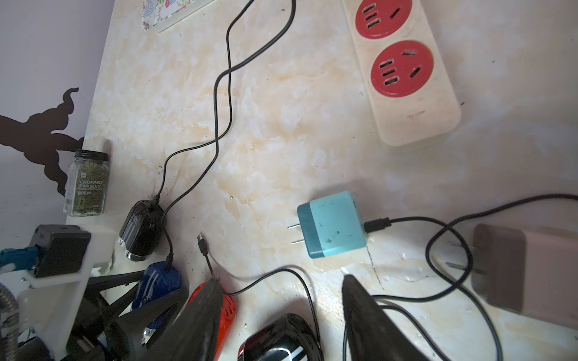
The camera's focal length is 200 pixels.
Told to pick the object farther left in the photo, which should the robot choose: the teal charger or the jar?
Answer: the jar
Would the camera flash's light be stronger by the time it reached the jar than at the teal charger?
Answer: no
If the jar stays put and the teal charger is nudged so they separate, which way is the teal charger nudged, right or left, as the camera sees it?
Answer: right
